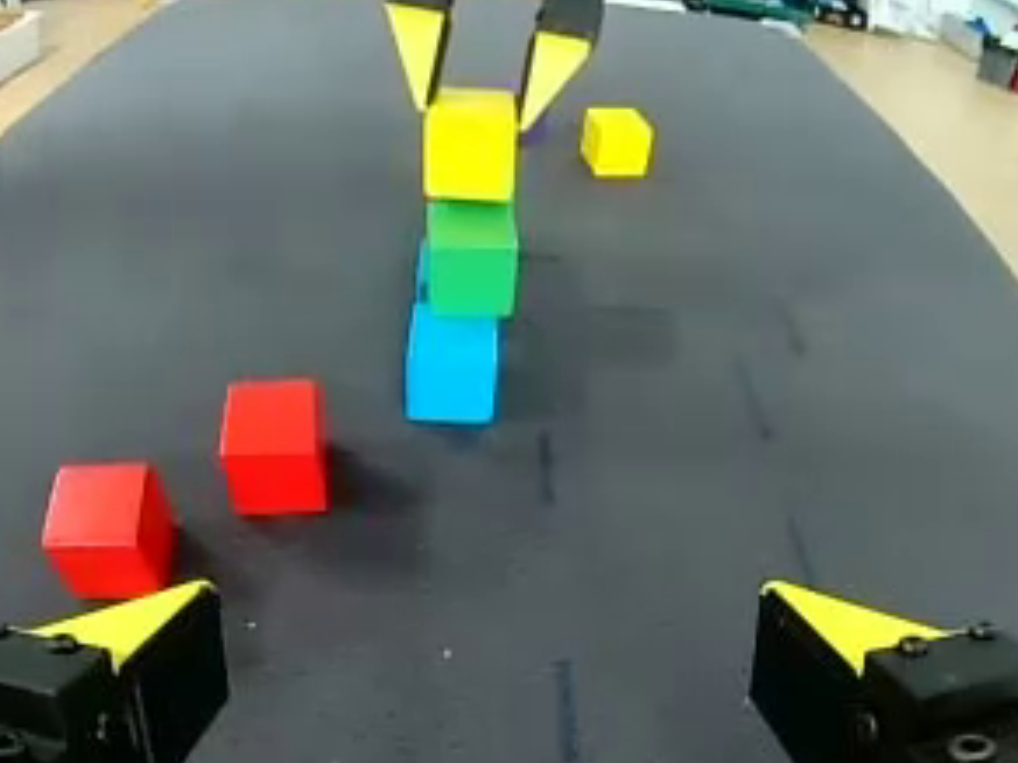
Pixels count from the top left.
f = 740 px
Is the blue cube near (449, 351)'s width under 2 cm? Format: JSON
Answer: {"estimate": false}
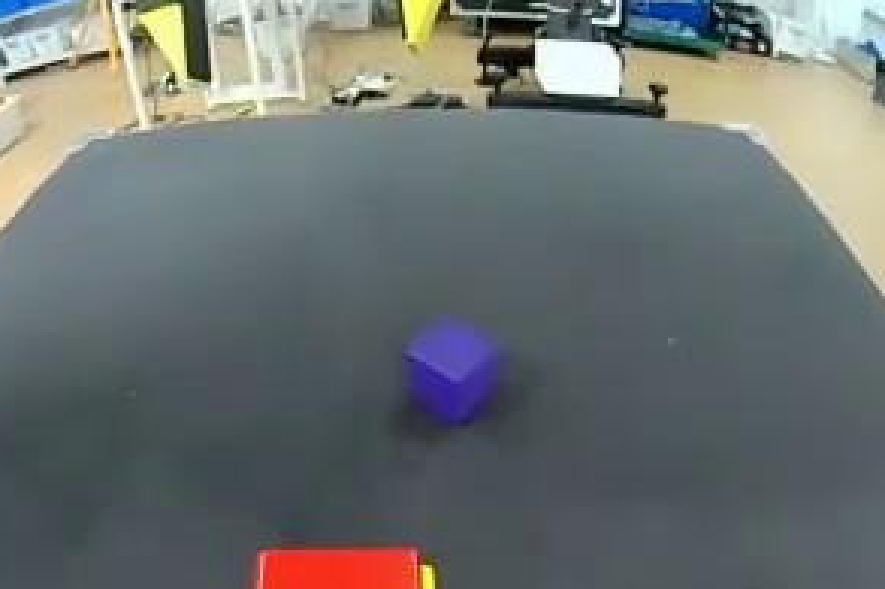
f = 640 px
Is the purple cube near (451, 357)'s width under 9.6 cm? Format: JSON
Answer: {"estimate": true}
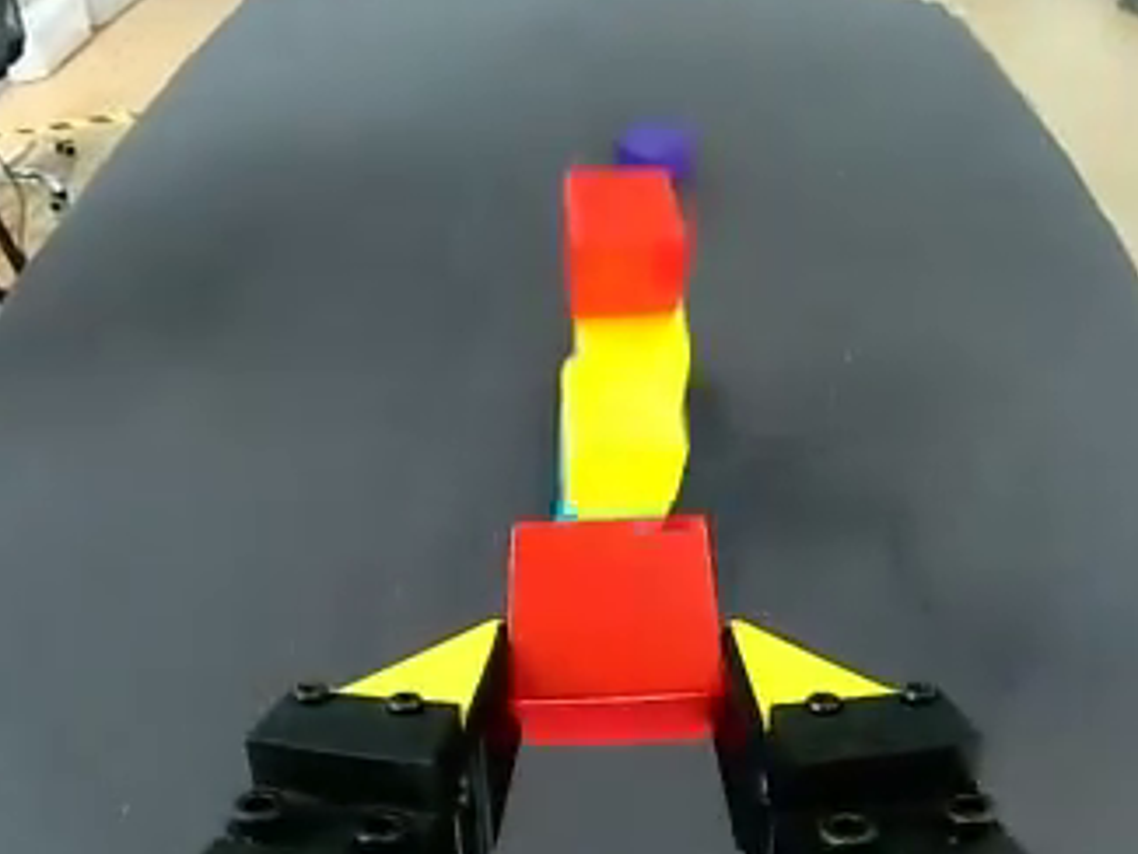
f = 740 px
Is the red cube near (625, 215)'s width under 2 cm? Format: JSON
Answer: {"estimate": false}
